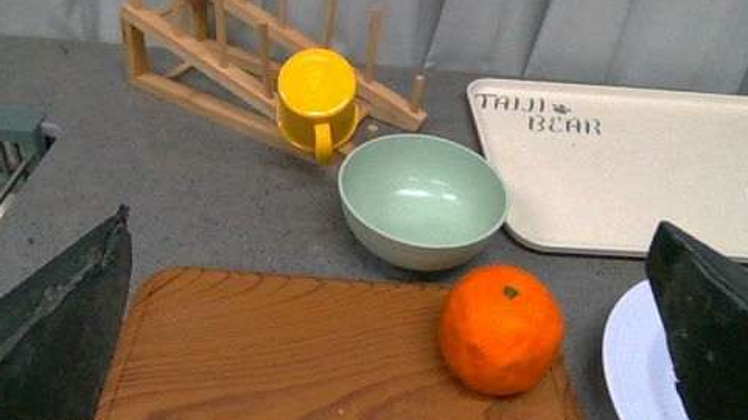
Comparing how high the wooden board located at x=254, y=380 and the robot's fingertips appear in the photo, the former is lower.
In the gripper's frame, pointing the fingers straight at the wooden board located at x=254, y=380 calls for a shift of 5 centimeters to the left and 27 centimeters down.
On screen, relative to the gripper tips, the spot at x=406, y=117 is higher.
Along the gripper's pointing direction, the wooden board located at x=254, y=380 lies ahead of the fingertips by 18 centimeters.
